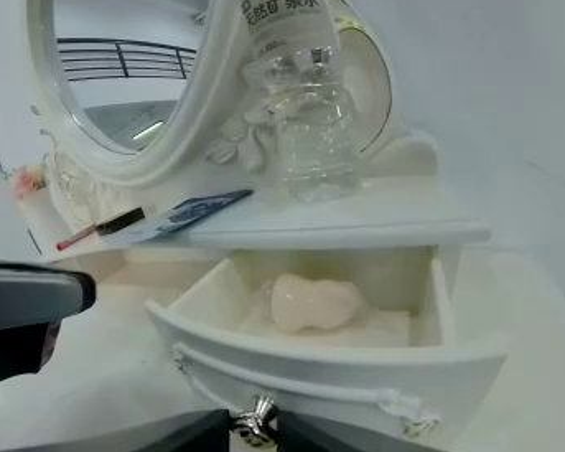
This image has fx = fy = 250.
Estimate depth: the spot at (168,388).
(A) 143.7 centimetres (B) 15.5 centimetres (C) 32.6 centimetres (D) 68.5 centimetres
(B)
What's the camera's distance to the spot at (353,86)?
(A) 39.2 centimetres (B) 22.3 centimetres (C) 12.7 centimetres (D) 7.2 centimetres
(B)
Between the spot at (313,207) and the spot at (320,228), which is nearer the lens?
(A) the spot at (313,207) (B) the spot at (320,228)
(B)
